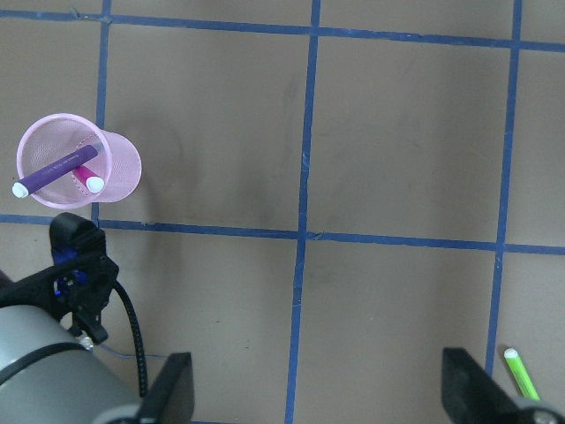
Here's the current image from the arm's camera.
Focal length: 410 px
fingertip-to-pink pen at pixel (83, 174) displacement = 21.1 cm to the left, 6.7 cm up and 25.4 cm forward
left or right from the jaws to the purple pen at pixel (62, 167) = left
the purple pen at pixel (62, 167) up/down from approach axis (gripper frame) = 7.4 cm up
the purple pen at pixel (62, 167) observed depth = 39.5 cm
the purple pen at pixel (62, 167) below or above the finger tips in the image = above
